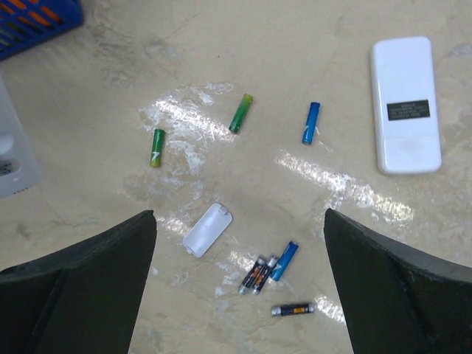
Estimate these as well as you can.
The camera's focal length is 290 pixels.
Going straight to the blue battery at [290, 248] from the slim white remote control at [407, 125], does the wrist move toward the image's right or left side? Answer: left
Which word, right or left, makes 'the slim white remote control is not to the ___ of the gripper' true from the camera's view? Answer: left
